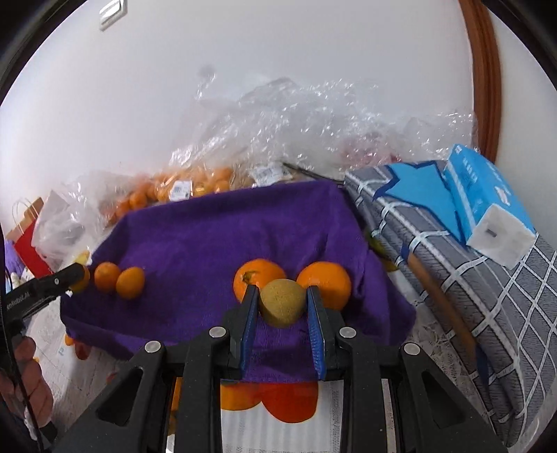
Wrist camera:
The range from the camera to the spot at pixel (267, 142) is 33.0cm.
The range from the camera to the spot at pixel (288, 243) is 22.6cm.
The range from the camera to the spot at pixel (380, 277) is 14.1cm.
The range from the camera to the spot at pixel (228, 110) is 33.8cm.
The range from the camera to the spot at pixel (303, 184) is 26.1cm.
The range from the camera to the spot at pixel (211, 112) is 34.3cm.
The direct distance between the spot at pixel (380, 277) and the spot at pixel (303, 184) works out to 15.9cm.
